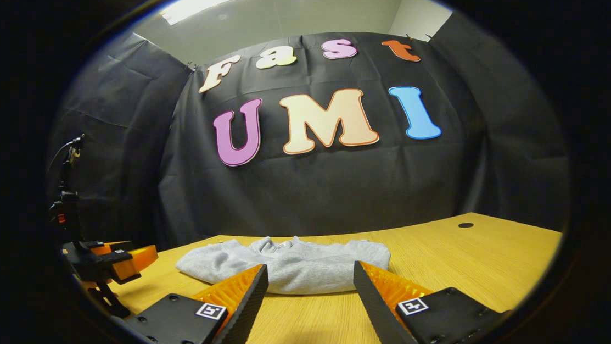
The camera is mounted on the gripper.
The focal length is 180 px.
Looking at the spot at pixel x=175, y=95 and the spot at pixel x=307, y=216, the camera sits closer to the spot at pixel x=307, y=216.
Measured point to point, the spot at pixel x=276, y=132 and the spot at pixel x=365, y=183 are 0.432 m apart.
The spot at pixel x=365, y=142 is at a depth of 0.654 m.
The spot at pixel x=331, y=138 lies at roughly 0.682 m from the camera.
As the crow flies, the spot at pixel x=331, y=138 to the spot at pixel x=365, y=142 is 0.135 m.
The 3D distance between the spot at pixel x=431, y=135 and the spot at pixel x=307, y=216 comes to 0.652 m.
